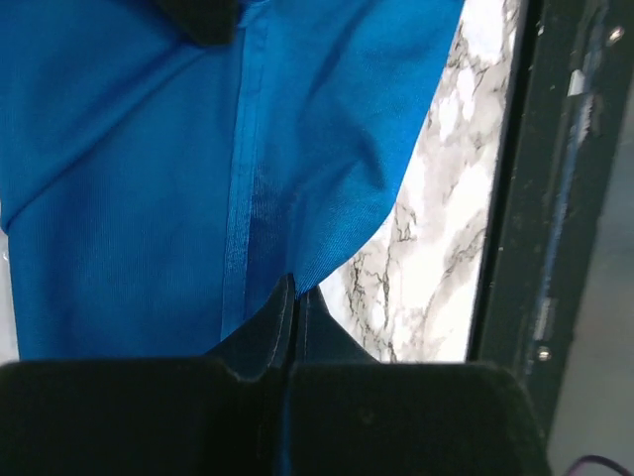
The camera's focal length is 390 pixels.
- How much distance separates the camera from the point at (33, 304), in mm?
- around 127 mm
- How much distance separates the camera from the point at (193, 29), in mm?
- around 124 mm
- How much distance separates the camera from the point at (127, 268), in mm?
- around 141 mm
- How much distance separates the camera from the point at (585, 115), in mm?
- around 275 mm
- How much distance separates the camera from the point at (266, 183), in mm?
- around 160 mm
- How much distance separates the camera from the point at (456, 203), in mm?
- around 229 mm
